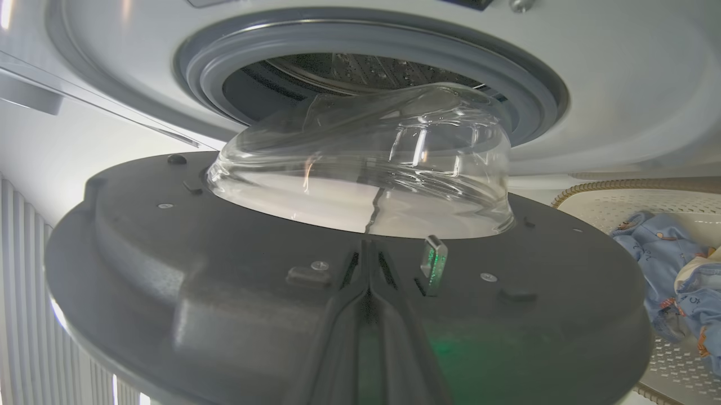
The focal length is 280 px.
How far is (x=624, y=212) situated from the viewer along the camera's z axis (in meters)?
0.394

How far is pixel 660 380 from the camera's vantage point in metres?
0.291

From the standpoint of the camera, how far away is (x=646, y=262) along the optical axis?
13.89 inches

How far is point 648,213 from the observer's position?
37.7cm

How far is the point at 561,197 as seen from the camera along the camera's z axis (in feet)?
1.352
